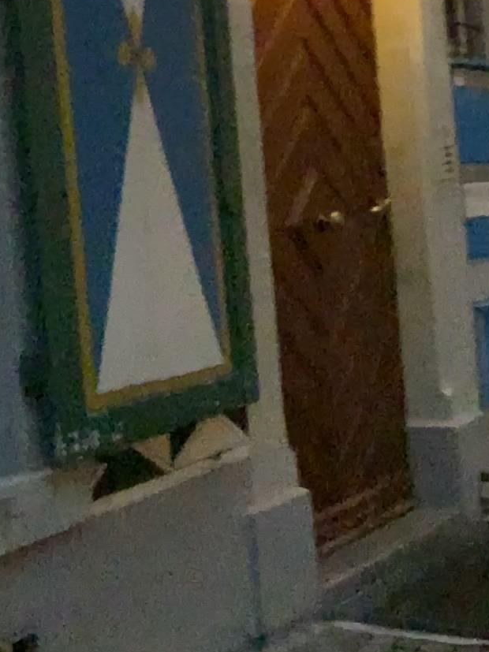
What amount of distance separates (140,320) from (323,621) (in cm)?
116

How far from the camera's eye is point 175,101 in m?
3.27

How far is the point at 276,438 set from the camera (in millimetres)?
3766

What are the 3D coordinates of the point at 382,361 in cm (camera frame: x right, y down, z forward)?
(52, 13, 471)

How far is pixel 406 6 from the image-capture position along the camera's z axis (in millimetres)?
4688

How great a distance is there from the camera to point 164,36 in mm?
3228

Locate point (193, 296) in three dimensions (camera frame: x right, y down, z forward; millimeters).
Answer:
(-133, -78, 3344)

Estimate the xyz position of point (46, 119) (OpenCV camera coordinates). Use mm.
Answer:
(-463, -481, 2936)

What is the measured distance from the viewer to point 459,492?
4.75 meters

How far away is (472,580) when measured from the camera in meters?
4.01

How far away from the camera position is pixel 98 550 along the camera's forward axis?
3.14 m

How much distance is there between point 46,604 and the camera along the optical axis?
3.03 metres

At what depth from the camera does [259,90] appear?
3988mm
